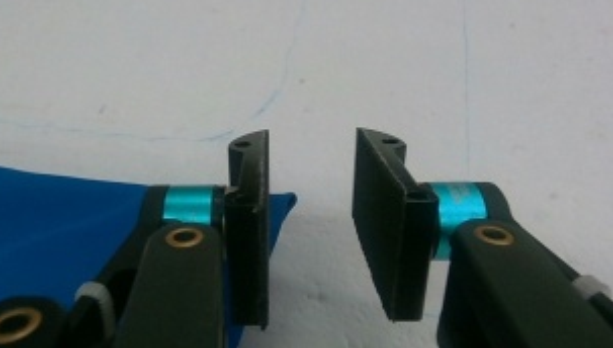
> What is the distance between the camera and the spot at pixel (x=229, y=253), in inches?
3.2
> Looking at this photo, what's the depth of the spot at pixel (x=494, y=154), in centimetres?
15.4
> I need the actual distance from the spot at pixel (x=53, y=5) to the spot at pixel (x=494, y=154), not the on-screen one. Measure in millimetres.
238
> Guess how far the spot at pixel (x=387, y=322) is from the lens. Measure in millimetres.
124
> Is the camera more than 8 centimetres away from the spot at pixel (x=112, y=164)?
yes
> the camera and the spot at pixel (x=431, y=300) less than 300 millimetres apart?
yes
